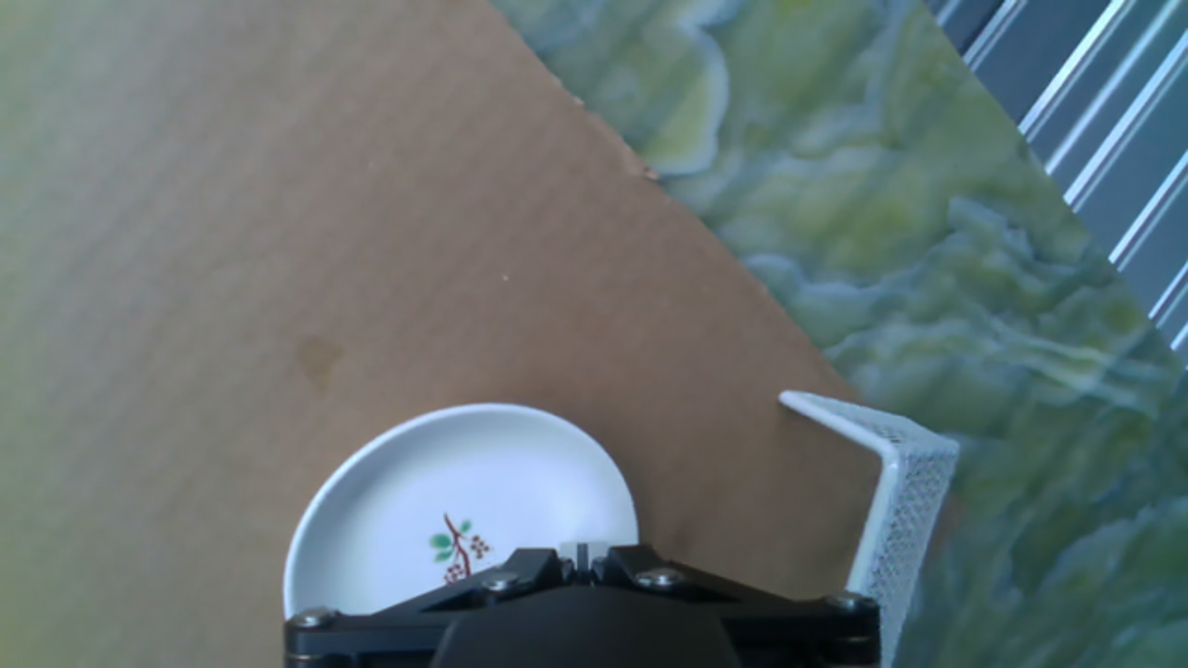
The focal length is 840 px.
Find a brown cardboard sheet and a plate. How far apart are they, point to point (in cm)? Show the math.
Brown cardboard sheet: pixel (344, 240), depth ≈ 22.3 cm
Plate: pixel (485, 481), depth ≈ 22.7 cm
Gap in the image plane ≈ 7.5 cm
Depth gap = 22.7 - 22.3 = 0.4 cm
Straight-line distance = √(gap in the image plane² + depth gap²) = √(7.5² + 0.4²) = 7.5 cm
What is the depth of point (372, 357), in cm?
23.2
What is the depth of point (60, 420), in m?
0.207
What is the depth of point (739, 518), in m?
0.291
